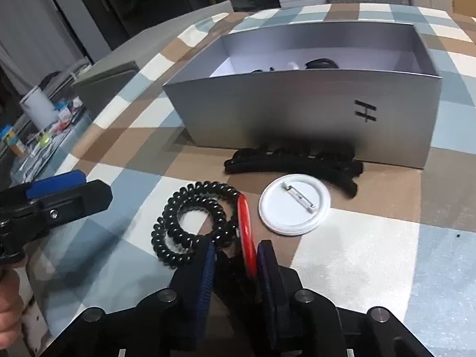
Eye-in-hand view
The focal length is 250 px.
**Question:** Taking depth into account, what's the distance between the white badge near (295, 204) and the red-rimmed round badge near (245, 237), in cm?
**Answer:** 3.8 cm

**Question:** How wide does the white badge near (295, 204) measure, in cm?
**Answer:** 4.3 cm

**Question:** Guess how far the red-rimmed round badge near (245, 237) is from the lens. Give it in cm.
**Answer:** 12.7 cm

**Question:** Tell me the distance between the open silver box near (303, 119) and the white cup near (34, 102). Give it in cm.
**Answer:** 125.5 cm

